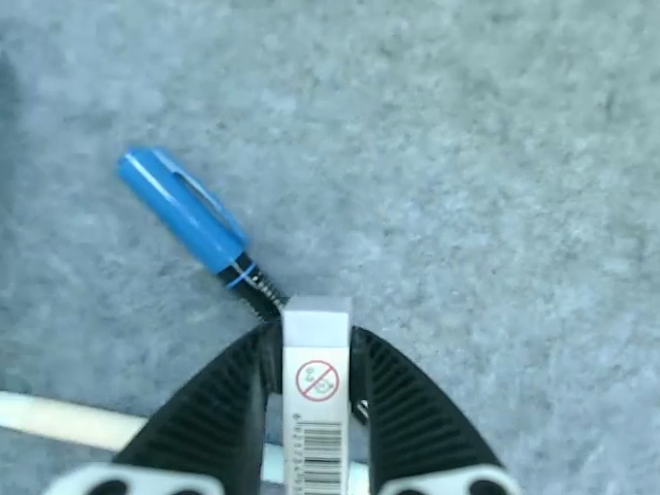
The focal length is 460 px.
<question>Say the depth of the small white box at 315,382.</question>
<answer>11.5 centimetres</answer>
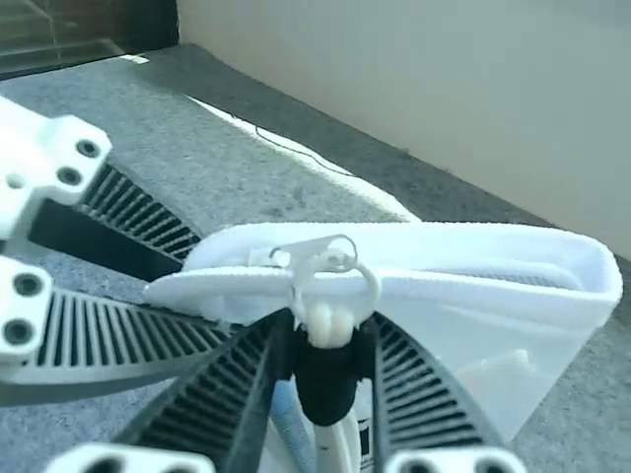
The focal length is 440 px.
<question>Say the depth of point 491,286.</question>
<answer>12.0 centimetres</answer>
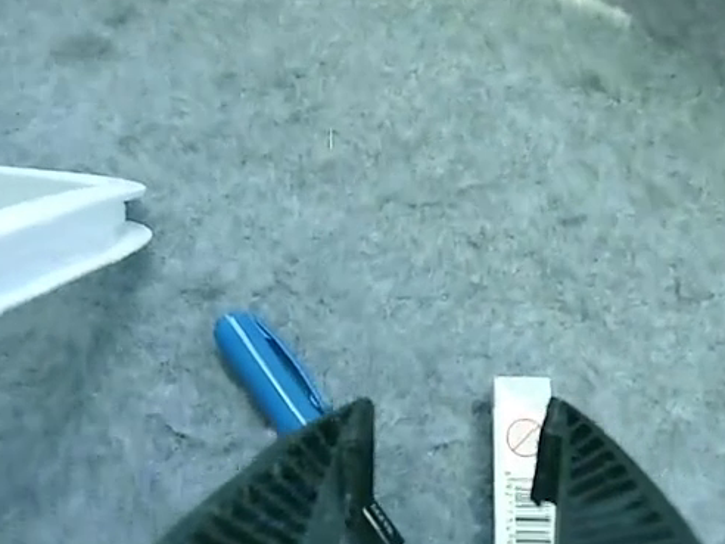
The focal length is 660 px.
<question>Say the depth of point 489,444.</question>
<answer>18.1 centimetres</answer>
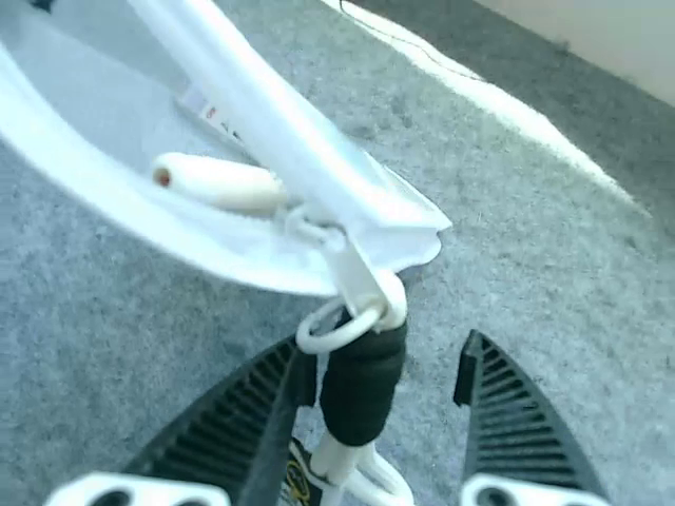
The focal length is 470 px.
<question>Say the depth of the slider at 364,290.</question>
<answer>9.2 centimetres</answer>
